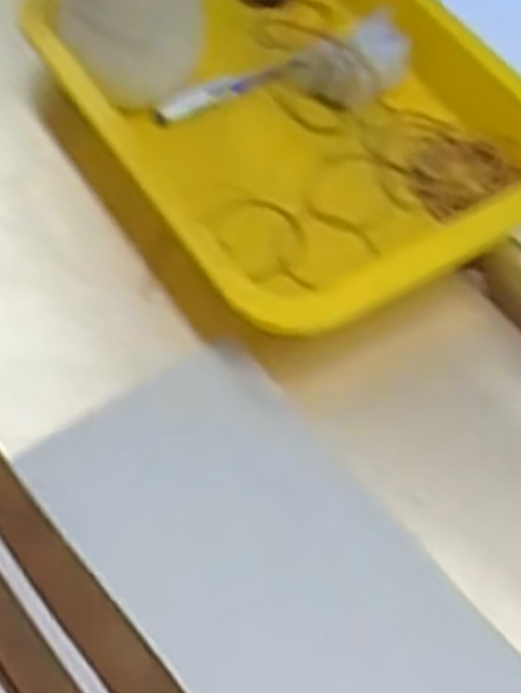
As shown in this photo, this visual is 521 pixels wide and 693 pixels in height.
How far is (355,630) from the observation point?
0.46 metres

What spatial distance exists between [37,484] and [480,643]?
0.18 meters

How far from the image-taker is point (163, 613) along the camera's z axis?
1.485 feet

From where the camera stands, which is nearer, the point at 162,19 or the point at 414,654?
the point at 414,654

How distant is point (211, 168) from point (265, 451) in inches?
6.02

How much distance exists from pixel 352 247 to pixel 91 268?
0.12 m

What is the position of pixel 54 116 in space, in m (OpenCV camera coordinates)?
(-0.104, -0.117, 0.588)

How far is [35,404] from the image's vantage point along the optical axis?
49.8cm

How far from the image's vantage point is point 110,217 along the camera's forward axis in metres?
0.56

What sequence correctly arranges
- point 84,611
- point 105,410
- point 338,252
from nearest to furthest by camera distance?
point 84,611 < point 105,410 < point 338,252

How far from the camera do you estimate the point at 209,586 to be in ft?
1.51

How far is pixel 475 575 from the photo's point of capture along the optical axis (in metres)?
0.48

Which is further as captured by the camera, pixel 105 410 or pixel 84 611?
pixel 105 410

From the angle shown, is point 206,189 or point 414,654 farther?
point 206,189

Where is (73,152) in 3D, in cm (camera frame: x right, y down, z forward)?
(-9.3, -9.7, 58.1)

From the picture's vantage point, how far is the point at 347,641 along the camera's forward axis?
45.6 centimetres

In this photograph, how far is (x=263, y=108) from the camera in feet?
1.97

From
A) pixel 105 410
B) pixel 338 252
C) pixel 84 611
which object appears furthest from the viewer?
pixel 338 252

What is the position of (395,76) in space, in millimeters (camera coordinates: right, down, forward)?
(71, -142, 607)

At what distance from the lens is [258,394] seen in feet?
1.68

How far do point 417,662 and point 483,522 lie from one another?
0.06 m

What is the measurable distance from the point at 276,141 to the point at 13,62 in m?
0.15
